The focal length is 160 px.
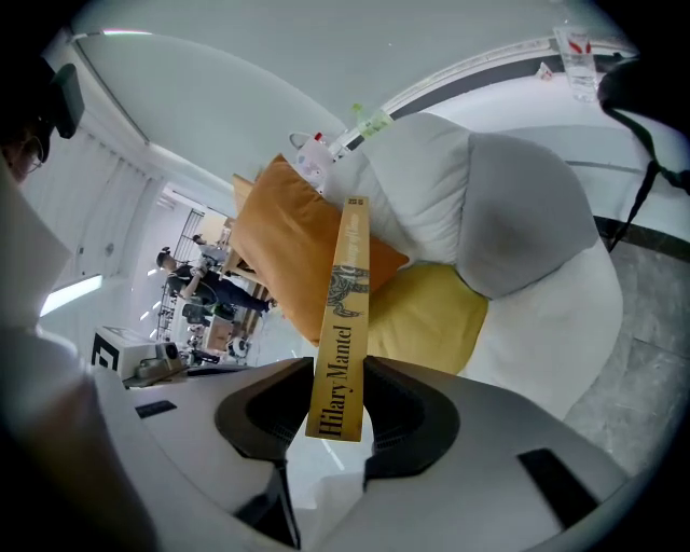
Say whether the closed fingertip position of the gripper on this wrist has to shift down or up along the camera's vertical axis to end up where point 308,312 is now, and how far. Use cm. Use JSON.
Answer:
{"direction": "down", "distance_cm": 4.6}

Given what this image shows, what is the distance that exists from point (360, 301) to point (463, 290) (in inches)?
14.21

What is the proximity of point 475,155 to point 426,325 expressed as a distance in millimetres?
365

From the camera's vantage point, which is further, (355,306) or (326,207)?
(326,207)

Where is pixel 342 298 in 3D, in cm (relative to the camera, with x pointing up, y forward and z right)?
(-1.6, 11.5, -0.1)

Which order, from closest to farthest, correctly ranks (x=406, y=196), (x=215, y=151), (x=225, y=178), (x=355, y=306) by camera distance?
(x=355, y=306), (x=406, y=196), (x=215, y=151), (x=225, y=178)

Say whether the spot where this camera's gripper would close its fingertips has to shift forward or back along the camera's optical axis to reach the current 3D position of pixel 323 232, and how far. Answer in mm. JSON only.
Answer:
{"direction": "forward", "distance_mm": 275}

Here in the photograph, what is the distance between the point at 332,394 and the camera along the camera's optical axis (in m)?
0.087

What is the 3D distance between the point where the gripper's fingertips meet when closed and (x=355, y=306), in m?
0.035

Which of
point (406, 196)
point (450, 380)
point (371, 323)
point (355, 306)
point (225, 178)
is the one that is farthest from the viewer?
point (225, 178)

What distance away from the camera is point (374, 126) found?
0.369m

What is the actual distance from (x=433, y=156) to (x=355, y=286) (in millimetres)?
308

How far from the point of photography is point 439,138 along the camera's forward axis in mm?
225

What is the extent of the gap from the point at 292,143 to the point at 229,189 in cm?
135.2

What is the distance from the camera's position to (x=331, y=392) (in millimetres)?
88

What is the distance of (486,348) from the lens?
0.868 feet

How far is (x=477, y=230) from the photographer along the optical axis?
262 mm

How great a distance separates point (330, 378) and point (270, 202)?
446mm

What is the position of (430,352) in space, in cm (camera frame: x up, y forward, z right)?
(-17.2, 32.8, 19.6)

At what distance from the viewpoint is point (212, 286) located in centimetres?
146.3

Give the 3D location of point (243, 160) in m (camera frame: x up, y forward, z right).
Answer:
(0.991, 1.101, -0.861)

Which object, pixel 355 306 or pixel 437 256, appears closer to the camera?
pixel 355 306

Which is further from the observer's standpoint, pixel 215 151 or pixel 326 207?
pixel 215 151

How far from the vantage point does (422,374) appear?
7.1 cm

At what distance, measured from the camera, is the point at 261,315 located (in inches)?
91.58

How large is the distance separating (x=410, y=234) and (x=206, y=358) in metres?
3.965

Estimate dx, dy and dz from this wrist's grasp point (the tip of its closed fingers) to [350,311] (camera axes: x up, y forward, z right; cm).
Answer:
(2.9, 0.4, 1.2)
